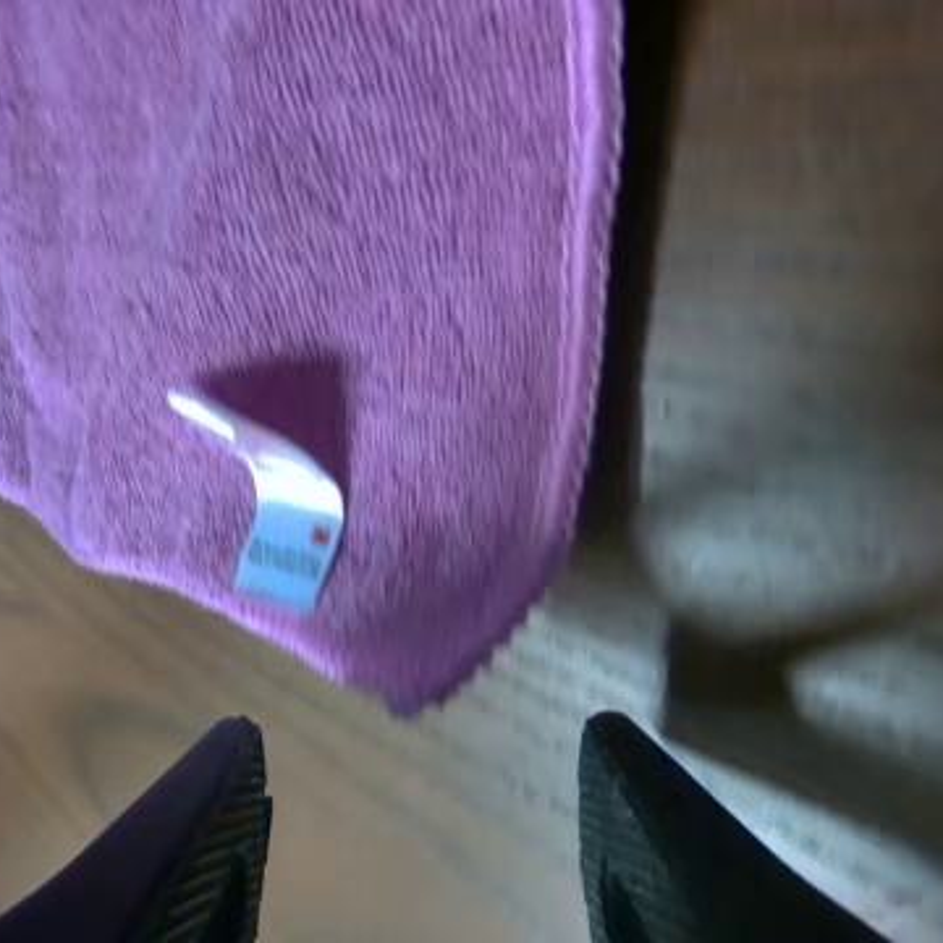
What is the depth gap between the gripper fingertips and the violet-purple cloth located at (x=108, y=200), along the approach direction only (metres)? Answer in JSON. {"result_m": 0.080}
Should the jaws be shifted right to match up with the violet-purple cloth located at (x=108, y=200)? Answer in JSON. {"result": false}
